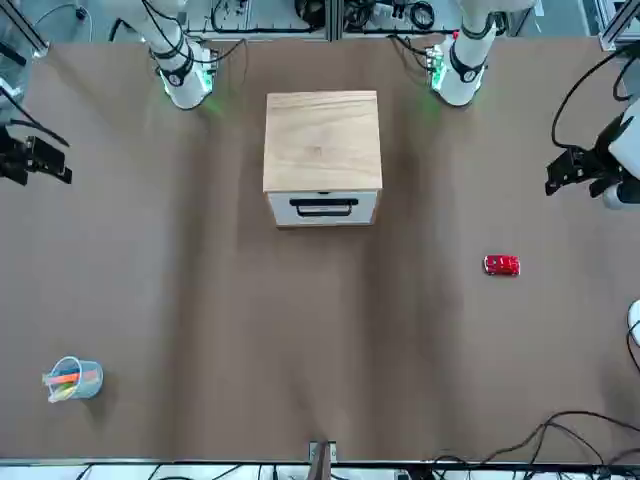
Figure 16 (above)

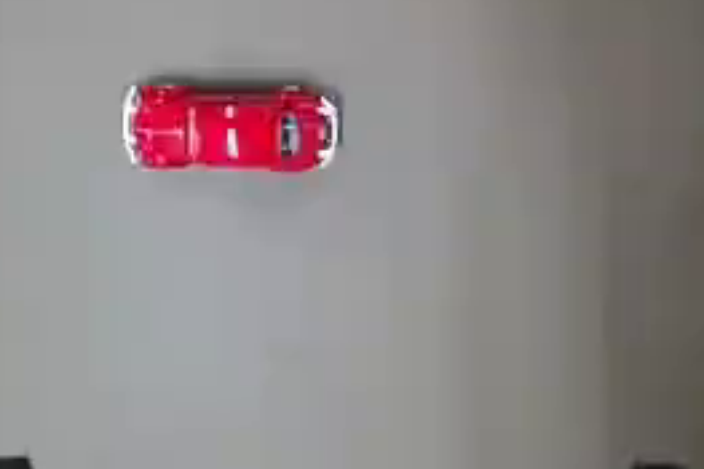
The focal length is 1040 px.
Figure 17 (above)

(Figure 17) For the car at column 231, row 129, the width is 4.8 centimeters.
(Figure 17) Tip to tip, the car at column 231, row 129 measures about 11.8 centimeters.
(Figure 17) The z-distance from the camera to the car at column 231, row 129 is 55.9 centimeters.
